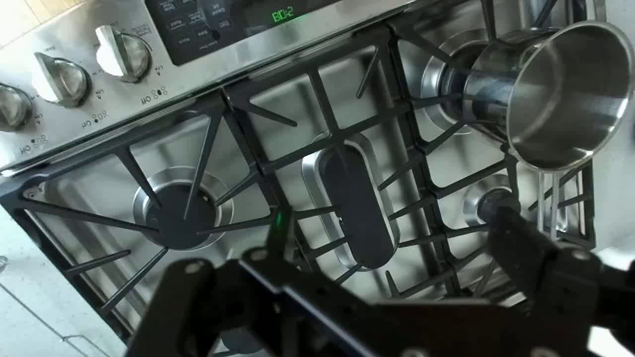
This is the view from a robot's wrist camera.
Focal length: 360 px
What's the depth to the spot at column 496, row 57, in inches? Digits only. 17
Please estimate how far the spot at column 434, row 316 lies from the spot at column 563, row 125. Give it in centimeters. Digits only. 51
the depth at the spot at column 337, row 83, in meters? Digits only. 0.48
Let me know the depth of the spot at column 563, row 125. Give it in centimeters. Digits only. 49
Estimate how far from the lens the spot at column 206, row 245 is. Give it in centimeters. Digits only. 53
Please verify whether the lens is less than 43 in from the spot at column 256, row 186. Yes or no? yes
